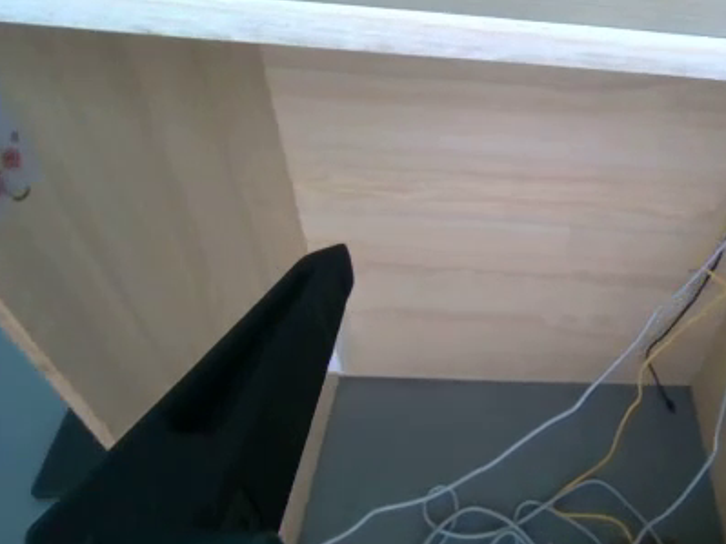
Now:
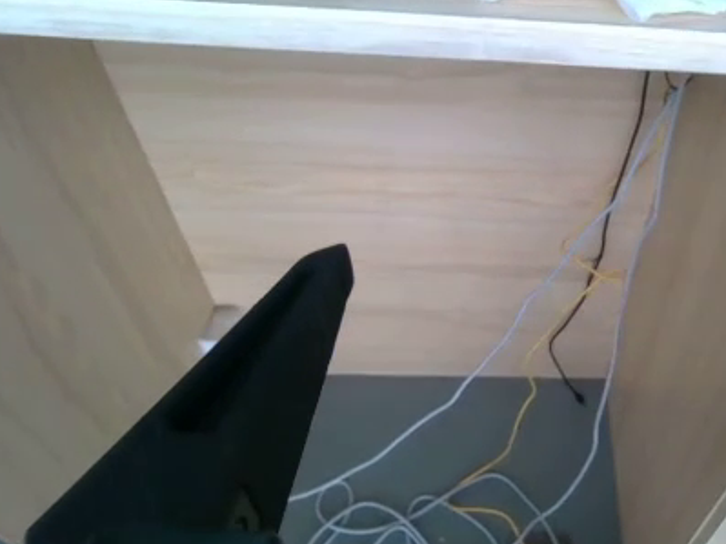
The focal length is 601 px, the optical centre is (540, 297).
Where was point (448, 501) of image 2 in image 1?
[553, 506]
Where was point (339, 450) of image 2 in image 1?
[439, 456]
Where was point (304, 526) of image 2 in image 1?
[417, 531]
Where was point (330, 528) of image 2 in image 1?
[440, 532]
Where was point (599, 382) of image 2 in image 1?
[689, 390]
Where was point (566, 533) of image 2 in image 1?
[672, 540]
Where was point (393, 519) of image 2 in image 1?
[503, 524]
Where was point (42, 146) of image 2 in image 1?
[223, 151]
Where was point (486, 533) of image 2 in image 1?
[594, 540]
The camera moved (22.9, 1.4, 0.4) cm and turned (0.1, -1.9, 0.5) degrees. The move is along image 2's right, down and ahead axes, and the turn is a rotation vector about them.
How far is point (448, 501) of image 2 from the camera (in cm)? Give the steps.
Same point in image 1: (553, 506)
Lens distortion: small
With the camera's turn undone = (553, 506) rotated by (-0.1, 1.9, -0.5) degrees = (575, 507)
Disparity in x = 575 - 448 = 127 px
Pixels from centre = 575 - 540 = 35 px
Depth = (focal length · move right - pixels from centre · move ahead) / disparity = (601 · 22.9 - 35 · 0.4) / 127 = (13762.9 - 14) / 127 = 13748.9 / 127 = 108.3 cm
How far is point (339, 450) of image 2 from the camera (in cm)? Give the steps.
Same point in image 1: (439, 456)
Lens distortion: small
With the camera's turn undone = (439, 456) rotated by (-0.1, 1.9, -0.5) degrees = (461, 457)
Disparity in x = 461 - 339 = 122 px
Pixels from centre = 461 - 540 = -79 px
Depth = (focal length · move right - pixels from centre · move ahead) / disparity = (601 · 22.9 - (-79) · 0.4) / 122 = (13762.9 - (-31.6)) / 122 = 13794.5 / 122 = 113.1 cm
